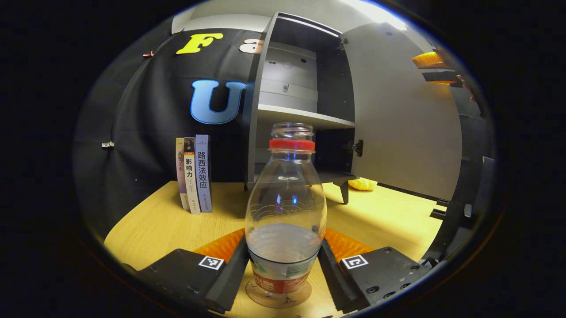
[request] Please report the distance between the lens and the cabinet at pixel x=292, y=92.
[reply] 62.4 centimetres
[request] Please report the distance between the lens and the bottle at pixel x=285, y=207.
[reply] 8.1 centimetres
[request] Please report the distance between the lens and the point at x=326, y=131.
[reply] 60.0 centimetres
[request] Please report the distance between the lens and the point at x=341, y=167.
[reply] 51.4 centimetres
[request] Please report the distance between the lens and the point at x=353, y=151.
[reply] 45.2 centimetres
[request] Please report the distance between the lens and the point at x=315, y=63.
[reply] 65.1 centimetres
